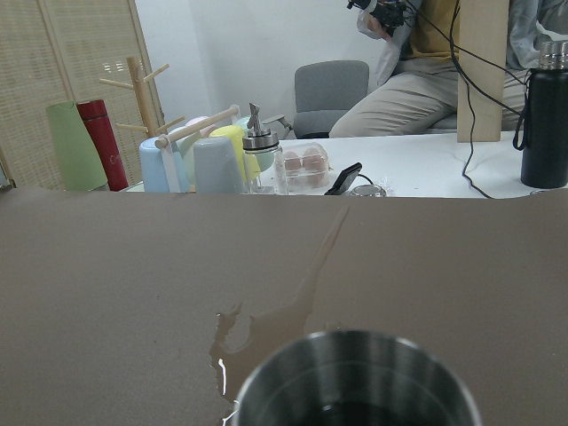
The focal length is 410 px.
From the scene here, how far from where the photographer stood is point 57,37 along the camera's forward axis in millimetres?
1405

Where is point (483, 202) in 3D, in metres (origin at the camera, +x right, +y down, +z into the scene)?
(0.205, -0.013, 0.426)

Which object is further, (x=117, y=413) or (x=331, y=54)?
(x=331, y=54)

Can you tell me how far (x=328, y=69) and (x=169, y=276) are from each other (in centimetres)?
201.4

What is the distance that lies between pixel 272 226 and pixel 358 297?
157 mm

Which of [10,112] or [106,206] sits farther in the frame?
[10,112]

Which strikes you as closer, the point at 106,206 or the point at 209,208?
the point at 209,208

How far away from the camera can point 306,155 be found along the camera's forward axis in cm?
83.9

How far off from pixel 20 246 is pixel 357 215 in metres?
0.389

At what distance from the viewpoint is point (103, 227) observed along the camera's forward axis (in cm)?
49.9

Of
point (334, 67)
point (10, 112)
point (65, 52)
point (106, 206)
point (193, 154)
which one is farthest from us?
point (334, 67)

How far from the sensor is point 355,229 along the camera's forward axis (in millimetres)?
411

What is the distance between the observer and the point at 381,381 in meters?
0.234

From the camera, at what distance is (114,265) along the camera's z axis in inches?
15.95

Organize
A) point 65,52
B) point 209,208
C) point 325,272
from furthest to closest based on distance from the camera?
point 65,52 > point 209,208 > point 325,272

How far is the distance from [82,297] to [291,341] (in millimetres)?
198

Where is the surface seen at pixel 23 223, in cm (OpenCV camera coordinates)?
(-35.0, 1.0, 55.2)

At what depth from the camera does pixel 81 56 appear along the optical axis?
59.05 inches

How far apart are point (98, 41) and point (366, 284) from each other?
1.637 meters

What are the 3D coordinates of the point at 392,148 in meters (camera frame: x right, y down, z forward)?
(0.264, -0.163, 1.008)

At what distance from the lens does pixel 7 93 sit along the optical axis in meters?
1.254

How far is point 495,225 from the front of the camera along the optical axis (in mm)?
378

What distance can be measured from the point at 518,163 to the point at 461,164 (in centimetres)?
10.4
